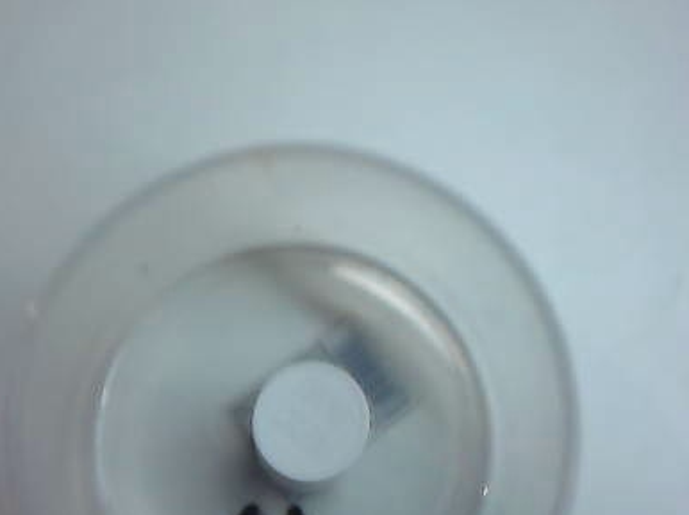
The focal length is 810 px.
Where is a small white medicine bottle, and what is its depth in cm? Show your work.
Position in the image: (311, 423)
Endpoints: (261, 465), (356, 381)
Span in the image = sqrt((356 - 261)^2 + (465 - 381)^2) = 127 px
True span ≈ 3.4 cm
Depth = focal length * true span / span in the image = 810 * 3.4 / 127 = 21.7 cm
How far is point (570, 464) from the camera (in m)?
0.284
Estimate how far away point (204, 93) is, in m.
0.342
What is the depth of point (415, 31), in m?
0.361
